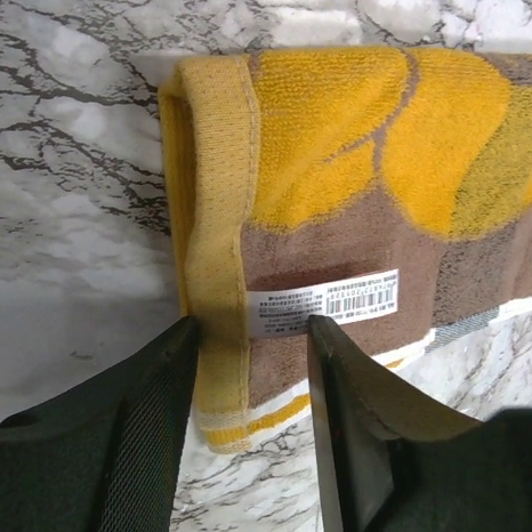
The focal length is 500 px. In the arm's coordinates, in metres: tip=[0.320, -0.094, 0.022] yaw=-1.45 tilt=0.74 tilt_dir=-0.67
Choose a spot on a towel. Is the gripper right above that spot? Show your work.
Towel: at (410, 186)
Going straight down, the gripper lands at: (249, 324)
Error right in the picture ≈ 0.065 m
Error up in the picture ≈ 0.034 m
Picture right, in the arm's axes = (cos(yaw), sin(yaw)) = (cos(-1.45), sin(-1.45)) = (0.121, -0.993)
Picture up, in the arm's axes = (-sin(yaw), cos(yaw)) = (0.993, 0.121)
Move = error right · picture right + error up · picture up = 0.065 · (0.121, -0.993) + 0.034 · (0.993, 0.121) = (0.042, -0.060) m
Goal = tip + move = (0.320, -0.094) + (0.042, -0.060) = (0.362, -0.154) m
Length of the move = √(0.042² + (-0.060)²) = 0.073 m
Lined up (within 0.02 m)? 0.073 ≥ 0.02, so no
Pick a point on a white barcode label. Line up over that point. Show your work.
White barcode label: at (360, 298)
Going straight down, the gripper lands at: (249, 324)
Error right in the picture ≈ 0.045 m
Error up in the picture ≈ -0.003 m
Picture right, in the arm's axes = (cos(yaw), sin(yaw)) = (cos(-1.45), sin(-1.45)) = (0.121, -0.993)
Picture up, in the arm's axes = (-sin(yaw), cos(yaw)) = (0.993, 0.121)
Move = error right · picture right + error up · picture up = 0.045 · (0.121, -0.993) + (-0.003) · (0.993, 0.121) = (0.002, -0.045) m
Goal = tip + move = (0.320, -0.094) + (0.002, -0.045) = (0.322, -0.139) m
Length of the move = √(0.002² + (-0.045)²) = 0.045 m
Lined up already (within 0.02 m)? 0.045 ≥ 0.02, so no
